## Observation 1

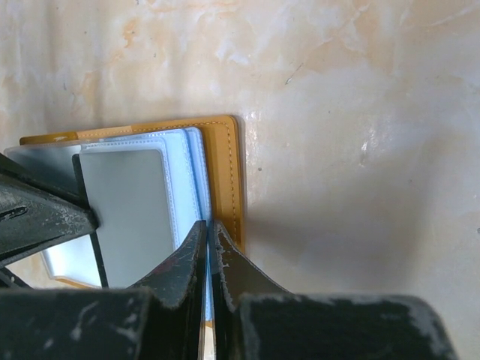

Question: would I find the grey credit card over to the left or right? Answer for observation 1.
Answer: Left.

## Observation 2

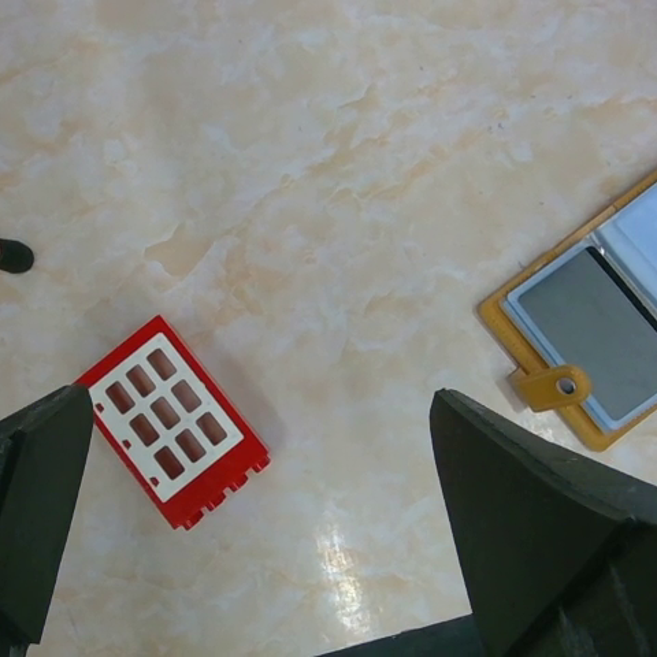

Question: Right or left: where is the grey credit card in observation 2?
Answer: Right.

